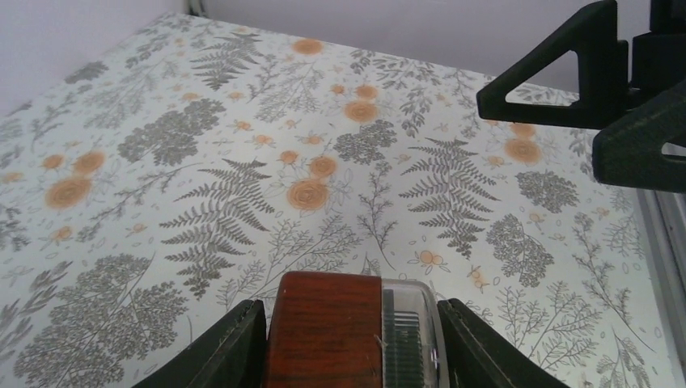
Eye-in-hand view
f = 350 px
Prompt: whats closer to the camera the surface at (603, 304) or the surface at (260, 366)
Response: The surface at (260, 366)

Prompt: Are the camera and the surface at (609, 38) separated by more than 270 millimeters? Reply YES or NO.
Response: NO

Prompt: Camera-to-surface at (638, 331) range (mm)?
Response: 273 millimeters

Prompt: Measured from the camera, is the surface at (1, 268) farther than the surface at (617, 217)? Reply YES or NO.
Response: NO

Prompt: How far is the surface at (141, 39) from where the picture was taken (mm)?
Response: 540 millimeters

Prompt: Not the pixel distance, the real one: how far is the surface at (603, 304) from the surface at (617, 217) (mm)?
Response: 106 millimeters

